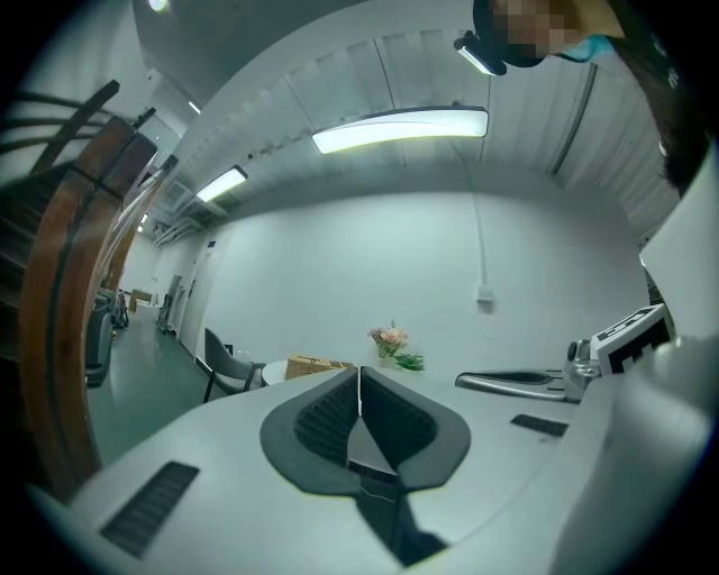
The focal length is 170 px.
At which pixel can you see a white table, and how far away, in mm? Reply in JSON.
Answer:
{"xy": [270, 373], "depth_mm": 661}

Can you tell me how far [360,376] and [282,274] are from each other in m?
1.681

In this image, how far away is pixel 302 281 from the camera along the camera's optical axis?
1482mm

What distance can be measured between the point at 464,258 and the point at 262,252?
2.033 m

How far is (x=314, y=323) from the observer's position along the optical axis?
1.317m

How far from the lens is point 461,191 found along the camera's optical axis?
1213 millimetres

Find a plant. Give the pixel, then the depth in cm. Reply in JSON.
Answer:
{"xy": [410, 362], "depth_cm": 88.9}

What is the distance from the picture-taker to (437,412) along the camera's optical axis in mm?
56

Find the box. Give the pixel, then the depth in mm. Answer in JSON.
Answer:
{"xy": [318, 365], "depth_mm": 656}

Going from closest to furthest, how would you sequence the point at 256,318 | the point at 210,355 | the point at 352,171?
the point at 210,355
the point at 256,318
the point at 352,171

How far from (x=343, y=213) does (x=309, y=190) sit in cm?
72.7

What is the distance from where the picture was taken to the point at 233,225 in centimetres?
239.1

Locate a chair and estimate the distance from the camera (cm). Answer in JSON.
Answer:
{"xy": [225, 365], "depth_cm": 90.0}

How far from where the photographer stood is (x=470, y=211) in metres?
1.141

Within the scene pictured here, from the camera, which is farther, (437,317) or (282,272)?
(282,272)

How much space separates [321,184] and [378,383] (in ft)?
7.211

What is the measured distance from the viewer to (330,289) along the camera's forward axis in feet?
4.449

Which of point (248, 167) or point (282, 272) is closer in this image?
point (282, 272)

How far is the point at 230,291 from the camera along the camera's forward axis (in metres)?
1.865

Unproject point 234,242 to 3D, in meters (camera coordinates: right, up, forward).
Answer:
(-1.871, 0.666, 2.194)

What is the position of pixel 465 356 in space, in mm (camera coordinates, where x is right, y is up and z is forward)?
(656, -433, 902)
